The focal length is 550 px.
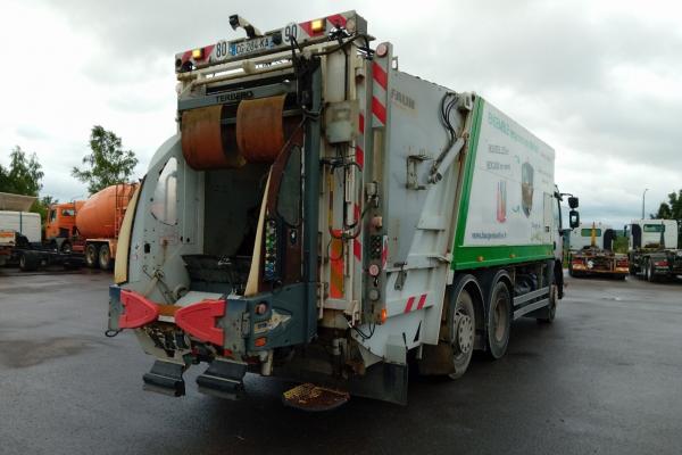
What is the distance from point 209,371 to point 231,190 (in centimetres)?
196

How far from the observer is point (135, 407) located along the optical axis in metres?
5.03

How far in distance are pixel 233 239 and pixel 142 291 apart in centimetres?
107

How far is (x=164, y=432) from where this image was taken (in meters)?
4.41

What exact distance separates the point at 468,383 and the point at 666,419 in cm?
186

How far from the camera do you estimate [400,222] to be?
4.56 metres

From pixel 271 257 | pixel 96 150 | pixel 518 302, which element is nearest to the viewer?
pixel 271 257

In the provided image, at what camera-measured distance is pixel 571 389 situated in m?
5.86

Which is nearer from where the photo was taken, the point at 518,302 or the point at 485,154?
the point at 485,154

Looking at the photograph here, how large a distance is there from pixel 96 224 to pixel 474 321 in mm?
19159

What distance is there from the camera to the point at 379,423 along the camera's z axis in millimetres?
4695

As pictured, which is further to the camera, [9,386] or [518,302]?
[518,302]

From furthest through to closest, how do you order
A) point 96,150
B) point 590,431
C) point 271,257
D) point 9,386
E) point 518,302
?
point 96,150
point 518,302
point 9,386
point 590,431
point 271,257

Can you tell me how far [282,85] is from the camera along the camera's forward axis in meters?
4.39

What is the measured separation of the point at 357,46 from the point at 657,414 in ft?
14.1

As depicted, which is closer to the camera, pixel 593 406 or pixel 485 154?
pixel 593 406

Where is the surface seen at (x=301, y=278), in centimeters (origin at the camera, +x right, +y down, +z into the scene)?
(-29, 38, 409)

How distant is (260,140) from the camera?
4.31 meters

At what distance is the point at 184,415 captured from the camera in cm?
481

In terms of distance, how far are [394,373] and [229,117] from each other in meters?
2.51

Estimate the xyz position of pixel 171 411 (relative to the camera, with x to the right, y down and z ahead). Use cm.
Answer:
(-152, 165, 492)

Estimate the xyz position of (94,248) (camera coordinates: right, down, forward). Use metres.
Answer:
(-10.10, 0.86, 22.52)

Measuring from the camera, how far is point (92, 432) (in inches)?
173
